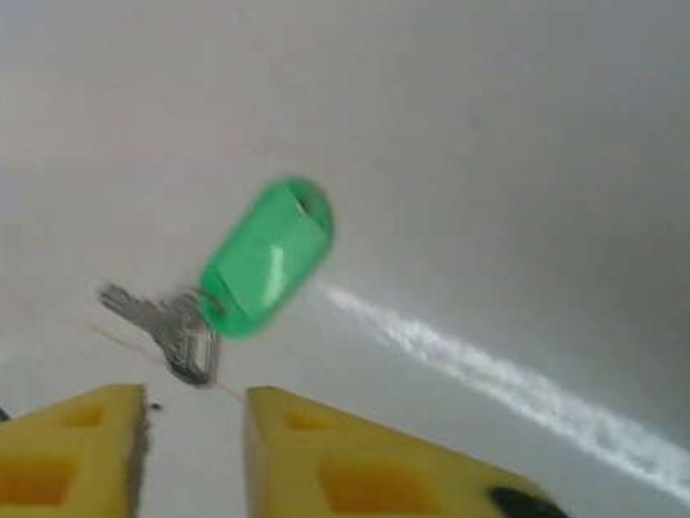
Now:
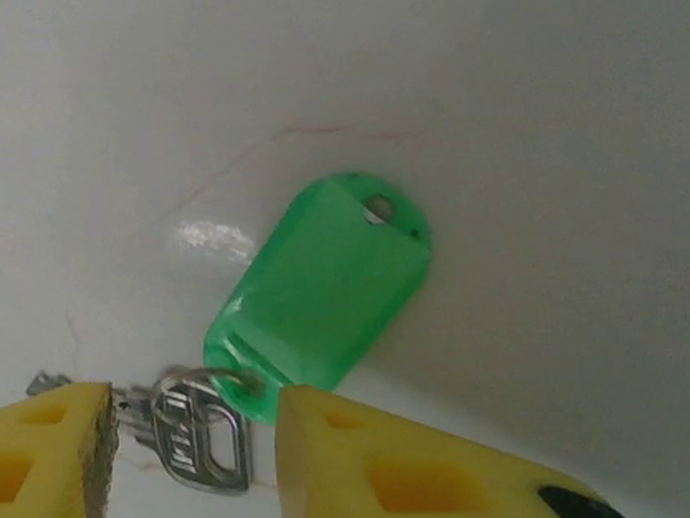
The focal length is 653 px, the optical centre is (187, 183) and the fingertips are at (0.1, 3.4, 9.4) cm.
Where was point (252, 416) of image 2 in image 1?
[220, 333]
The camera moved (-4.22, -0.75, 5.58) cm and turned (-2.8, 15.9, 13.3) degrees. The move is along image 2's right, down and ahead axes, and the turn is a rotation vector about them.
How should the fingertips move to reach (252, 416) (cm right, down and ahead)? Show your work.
Match in image 1: (220, 333)
Lens distortion: small
With the camera's turn undone = (220, 333) rotated by (2.8, -15.9, -13.3) degrees = (69, 312)
Parallax in x = 69 - 252 = -183 px
Pixels from centre = 69 - 187 = -118 px
Depth = (focal length * move right - pixels from centre * move ahead) / parallax = (653 * (-4.22) - (-118) * 5.58) / (-183) = (-2755.66 - (-658.44)) / (-183) = -2097.22 / (-183) = 11.5 cm
Right of the camera = (x - centre x) * depth / focal length = (252 - 187) * 11.5 / 653 = 1.1 cm
Down from the camera = (y - centre y) * depth / focal length = (416 - 183) * 11.5 / 653 = 4.1 cm
Offset = (right, down, depth) - fingertips = (1.1, 4.1, 11.5) - (0.1, 3.4, 9.4) = (1.0, 0.7, 2.1) cm
Would closing now pinch that exact spot? no
